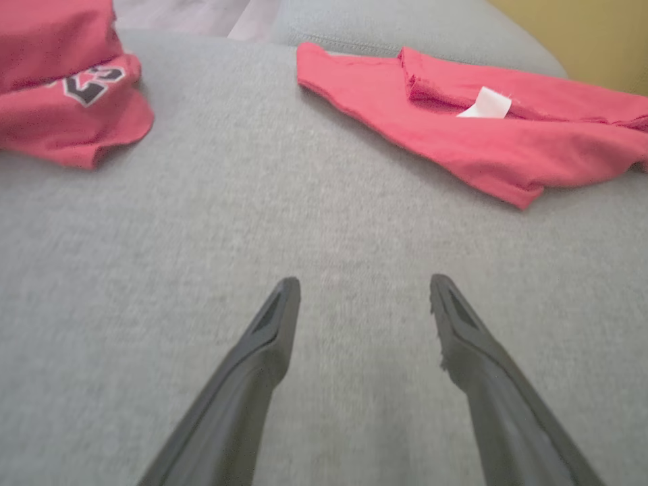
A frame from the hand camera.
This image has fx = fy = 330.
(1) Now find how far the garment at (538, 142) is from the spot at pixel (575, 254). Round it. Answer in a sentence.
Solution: Measured in 3D, the distance from the spot at pixel (575, 254) to the garment at (538, 142) is 3 inches.
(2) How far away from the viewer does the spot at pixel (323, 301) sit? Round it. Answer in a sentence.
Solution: Measured from the camera, the spot at pixel (323, 301) is 6 inches away.
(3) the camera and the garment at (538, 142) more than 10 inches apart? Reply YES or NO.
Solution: NO
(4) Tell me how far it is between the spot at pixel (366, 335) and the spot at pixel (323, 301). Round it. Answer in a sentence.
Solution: From the spot at pixel (366, 335) to the spot at pixel (323, 301) it is 1 inch.
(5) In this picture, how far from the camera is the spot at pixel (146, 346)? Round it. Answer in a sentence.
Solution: The depth of the spot at pixel (146, 346) is 5 inches.
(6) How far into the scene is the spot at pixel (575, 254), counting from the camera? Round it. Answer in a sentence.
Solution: From where the picture was taken, the spot at pixel (575, 254) is about 7 inches away.
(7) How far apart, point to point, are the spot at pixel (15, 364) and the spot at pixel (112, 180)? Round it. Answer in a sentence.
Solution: The 3D distance between the spot at pixel (15, 364) and the spot at pixel (112, 180) comes to 4 inches.
